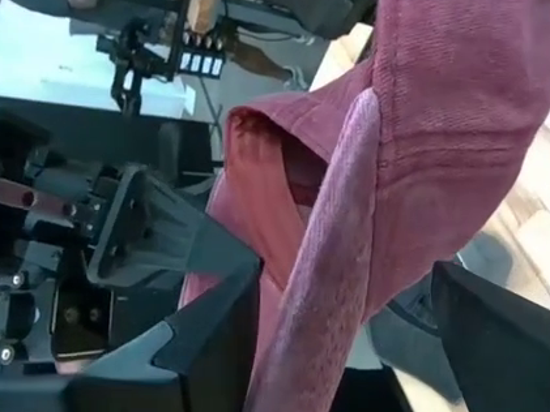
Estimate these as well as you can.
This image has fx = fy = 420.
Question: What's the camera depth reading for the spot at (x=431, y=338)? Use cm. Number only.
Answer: 51.6

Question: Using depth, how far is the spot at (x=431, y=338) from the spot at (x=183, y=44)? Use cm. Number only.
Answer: 152.8

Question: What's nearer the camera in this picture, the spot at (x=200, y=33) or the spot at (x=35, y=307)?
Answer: spot at (x=35, y=307)

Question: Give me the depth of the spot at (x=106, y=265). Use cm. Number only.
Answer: 20.8

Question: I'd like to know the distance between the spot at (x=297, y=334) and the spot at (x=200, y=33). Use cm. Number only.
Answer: 177.5

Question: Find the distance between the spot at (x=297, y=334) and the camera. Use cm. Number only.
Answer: 9.3

